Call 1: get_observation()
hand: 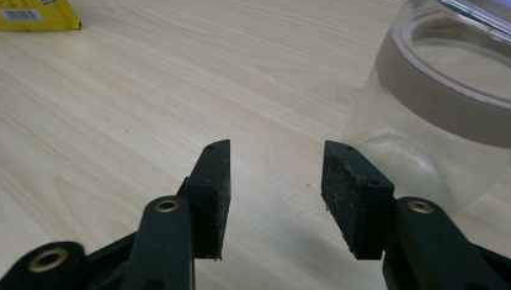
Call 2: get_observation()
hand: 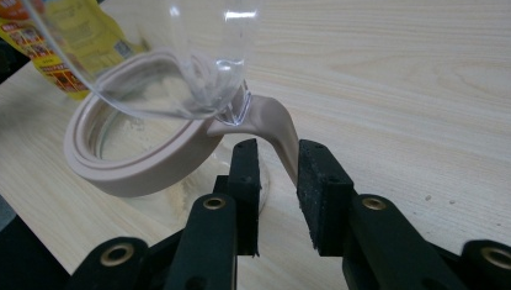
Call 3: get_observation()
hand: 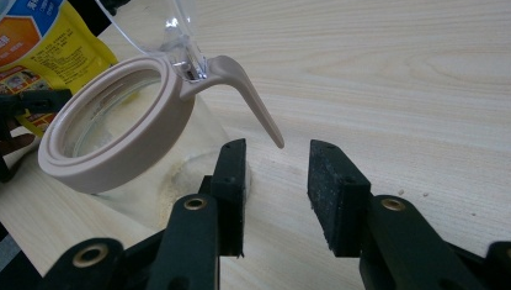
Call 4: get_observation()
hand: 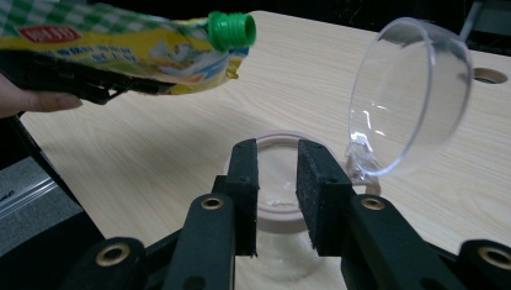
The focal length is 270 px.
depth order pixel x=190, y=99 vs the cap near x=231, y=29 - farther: pixel x=190, y=99
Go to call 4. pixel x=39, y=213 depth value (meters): 1.080
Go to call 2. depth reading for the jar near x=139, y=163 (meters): 0.107
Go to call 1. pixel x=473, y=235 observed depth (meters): 0.158
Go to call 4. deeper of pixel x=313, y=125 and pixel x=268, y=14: pixel x=268, y=14
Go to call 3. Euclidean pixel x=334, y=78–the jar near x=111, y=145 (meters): 0.173
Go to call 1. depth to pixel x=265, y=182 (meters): 0.174
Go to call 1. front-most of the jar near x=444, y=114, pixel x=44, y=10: jar near x=444, y=114
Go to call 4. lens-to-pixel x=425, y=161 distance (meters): 0.118
